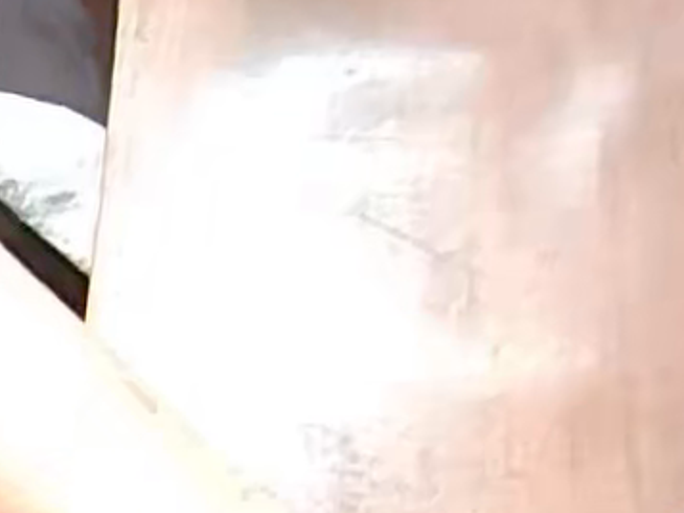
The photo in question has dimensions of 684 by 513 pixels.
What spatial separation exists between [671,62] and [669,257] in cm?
5.6

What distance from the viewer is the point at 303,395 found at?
0.30 metres

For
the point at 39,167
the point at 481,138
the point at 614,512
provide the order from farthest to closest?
1. the point at 39,167
2. the point at 481,138
3. the point at 614,512

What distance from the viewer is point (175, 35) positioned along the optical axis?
353 mm

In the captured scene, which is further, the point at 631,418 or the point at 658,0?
the point at 658,0

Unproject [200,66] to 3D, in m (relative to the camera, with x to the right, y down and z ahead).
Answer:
(-0.037, -0.050, 0.349)

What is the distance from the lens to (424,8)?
0.36 m

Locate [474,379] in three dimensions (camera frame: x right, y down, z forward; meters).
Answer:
(0.031, 0.029, 0.310)

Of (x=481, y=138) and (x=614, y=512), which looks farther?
(x=481, y=138)

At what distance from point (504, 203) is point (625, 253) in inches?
1.28

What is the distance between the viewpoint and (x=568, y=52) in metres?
0.35

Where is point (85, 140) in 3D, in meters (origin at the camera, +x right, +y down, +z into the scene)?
(-0.081, -0.036, 0.414)

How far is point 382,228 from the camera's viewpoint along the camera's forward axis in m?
0.33

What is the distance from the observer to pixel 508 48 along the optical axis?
35.1 centimetres

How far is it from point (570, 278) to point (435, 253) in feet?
0.11

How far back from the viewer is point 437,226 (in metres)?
0.33

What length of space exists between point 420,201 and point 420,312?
3.1cm

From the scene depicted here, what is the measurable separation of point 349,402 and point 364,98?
8.6 cm

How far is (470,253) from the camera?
32.8cm

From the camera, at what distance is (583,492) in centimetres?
29.9

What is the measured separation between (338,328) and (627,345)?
0.07m

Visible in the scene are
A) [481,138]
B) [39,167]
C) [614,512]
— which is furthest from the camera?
[39,167]

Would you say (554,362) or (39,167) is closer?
(554,362)
